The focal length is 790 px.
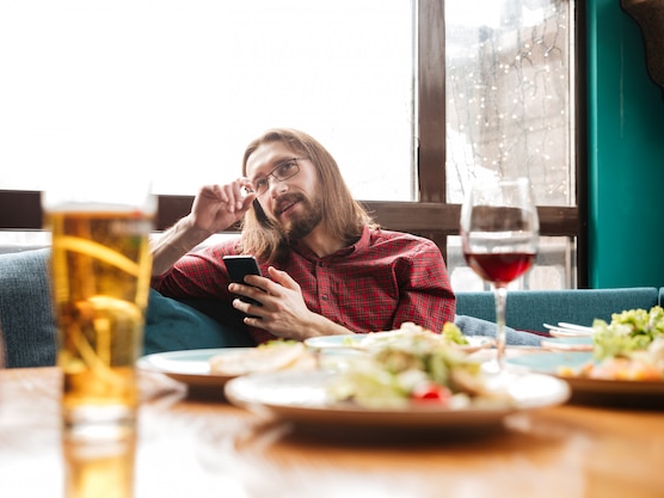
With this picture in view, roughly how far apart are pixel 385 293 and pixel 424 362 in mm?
1677

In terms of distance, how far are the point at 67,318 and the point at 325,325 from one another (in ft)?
5.09

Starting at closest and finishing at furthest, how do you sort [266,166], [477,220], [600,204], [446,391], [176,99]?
[446,391] < [477,220] < [266,166] < [176,99] < [600,204]

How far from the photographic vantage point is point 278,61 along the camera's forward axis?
11.0 feet

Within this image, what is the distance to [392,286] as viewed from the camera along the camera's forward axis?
234 centimetres

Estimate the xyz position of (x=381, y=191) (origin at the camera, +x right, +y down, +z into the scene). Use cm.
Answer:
(22, -25, 351)

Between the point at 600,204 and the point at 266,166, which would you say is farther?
the point at 600,204

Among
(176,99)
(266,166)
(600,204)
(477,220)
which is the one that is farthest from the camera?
(600,204)

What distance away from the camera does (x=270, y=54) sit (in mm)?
3334

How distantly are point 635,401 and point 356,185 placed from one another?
2732 millimetres

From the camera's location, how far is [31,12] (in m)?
2.90

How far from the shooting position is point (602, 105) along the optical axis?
12.9 ft

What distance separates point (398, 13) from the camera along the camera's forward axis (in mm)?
3564

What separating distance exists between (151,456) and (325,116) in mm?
2970

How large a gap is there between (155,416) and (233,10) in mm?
2802

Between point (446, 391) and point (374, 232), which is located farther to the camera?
point (374, 232)

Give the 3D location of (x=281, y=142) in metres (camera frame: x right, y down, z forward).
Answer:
(-0.16, -0.33, 2.47)

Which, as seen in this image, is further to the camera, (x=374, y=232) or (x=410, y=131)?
(x=410, y=131)

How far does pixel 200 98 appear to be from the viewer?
10.5 feet

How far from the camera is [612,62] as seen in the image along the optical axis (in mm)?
3945

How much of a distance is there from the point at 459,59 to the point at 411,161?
57 cm

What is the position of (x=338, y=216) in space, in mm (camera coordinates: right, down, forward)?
(21, -102, 2488)

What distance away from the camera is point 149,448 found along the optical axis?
59cm
